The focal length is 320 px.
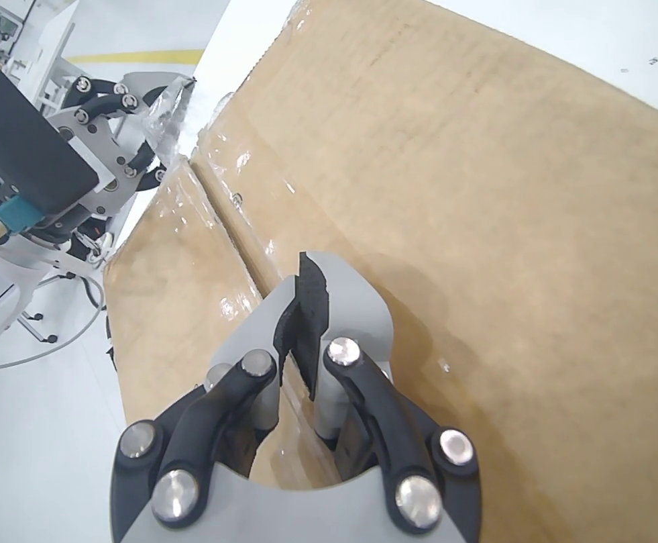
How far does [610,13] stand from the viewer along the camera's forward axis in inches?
8.89

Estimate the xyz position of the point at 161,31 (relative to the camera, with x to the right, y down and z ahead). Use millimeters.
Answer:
(-1226, -1758, 2184)

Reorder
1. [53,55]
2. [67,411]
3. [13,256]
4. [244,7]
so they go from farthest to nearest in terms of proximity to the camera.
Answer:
[67,411] > [53,55] > [244,7] > [13,256]

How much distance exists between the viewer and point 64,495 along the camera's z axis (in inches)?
63.29

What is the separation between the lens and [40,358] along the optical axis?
2.12m

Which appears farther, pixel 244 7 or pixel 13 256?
pixel 244 7

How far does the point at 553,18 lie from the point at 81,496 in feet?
7.91

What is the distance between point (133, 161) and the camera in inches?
9.37

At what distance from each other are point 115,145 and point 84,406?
2068 millimetres

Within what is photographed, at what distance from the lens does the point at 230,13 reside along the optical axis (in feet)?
1.79

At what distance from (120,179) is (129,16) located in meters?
3.69

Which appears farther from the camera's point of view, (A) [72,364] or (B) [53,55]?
(A) [72,364]

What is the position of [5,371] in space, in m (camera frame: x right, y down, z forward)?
(-2.891, 0.891, 2.511)

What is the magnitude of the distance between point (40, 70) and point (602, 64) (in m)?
2.12

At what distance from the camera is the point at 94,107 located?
0.703 feet

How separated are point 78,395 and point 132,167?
2151mm

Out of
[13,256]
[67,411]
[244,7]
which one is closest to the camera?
[13,256]

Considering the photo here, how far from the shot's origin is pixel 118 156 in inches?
9.11

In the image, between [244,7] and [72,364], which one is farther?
[72,364]

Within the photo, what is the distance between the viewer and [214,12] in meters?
1.83

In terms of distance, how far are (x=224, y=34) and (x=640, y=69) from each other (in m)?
0.59

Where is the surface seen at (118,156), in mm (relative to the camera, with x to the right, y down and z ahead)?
(-162, -89, 231)

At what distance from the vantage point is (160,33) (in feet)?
7.13
